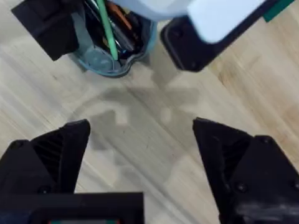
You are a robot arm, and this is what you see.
How far back from the lens is the spot at x=151, y=107? Answer in a sentence.
The camera is 41.3 cm from the spot at x=151, y=107.
need distance the bag at x=101, y=62 to the spot at x=36, y=48
Tell me briefly.
Close to 13.1 cm.
What's the camera's distance to the bag at x=101, y=62? Answer in a sentence.
That's 32.5 cm.
